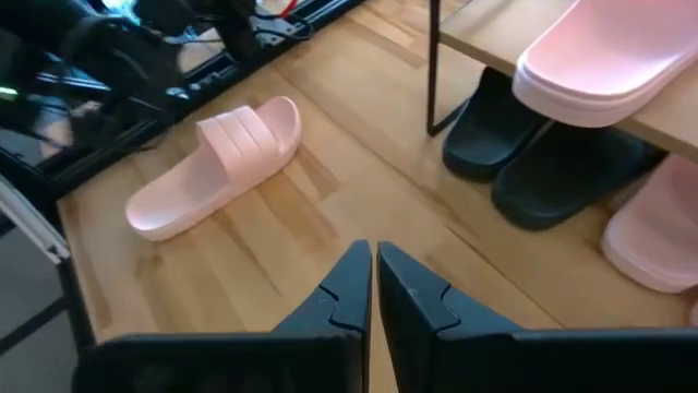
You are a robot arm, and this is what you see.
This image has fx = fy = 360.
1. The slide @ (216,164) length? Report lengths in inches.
It's 9.8 inches long.
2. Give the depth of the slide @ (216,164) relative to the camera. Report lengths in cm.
The slide @ (216,164) sits about 45.0 centimeters away.
